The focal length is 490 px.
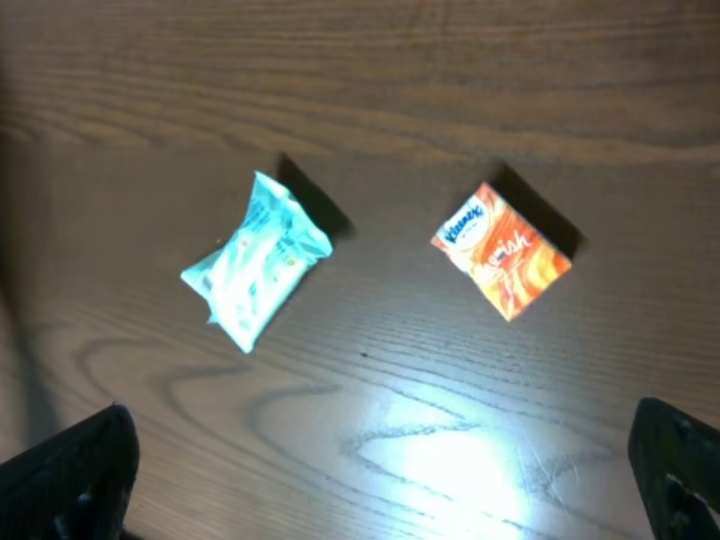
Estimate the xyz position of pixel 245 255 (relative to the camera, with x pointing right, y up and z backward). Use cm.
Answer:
(-8.5, 1.1, -36.6)

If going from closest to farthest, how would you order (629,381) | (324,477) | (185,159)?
1. (629,381)
2. (324,477)
3. (185,159)

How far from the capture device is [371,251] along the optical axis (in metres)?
0.361

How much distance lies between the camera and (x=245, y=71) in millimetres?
393

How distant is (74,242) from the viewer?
1.598ft

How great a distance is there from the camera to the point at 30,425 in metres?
0.538

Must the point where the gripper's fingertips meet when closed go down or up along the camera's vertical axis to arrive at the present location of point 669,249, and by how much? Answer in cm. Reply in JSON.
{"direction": "up", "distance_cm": 4.7}

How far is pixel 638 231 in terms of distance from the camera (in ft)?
0.950

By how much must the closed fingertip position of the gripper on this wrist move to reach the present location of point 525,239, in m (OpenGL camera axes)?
(0.096, 0.053, -0.191)

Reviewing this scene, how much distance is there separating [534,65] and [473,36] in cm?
4.6

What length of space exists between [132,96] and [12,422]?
389 mm

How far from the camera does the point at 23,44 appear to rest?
19.53 inches

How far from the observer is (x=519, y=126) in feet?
1.025

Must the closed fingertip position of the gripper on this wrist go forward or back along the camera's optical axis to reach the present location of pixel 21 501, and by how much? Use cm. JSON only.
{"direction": "back", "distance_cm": 2.7}

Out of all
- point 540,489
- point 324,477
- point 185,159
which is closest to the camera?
point 540,489

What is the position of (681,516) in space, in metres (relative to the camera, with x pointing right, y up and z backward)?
(0.055, -0.042, -0.080)

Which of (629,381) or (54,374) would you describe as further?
(54,374)

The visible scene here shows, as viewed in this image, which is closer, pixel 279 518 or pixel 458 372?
pixel 458 372

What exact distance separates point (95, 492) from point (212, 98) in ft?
1.242

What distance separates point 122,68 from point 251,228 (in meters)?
0.221

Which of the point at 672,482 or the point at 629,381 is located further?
the point at 629,381

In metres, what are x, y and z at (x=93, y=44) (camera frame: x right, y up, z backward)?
(-0.248, 0.211, -0.458)

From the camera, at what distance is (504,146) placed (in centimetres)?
31.7

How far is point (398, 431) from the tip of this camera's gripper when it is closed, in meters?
0.283

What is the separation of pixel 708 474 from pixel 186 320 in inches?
16.53

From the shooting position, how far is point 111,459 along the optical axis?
0.291ft

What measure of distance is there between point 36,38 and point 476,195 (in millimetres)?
473
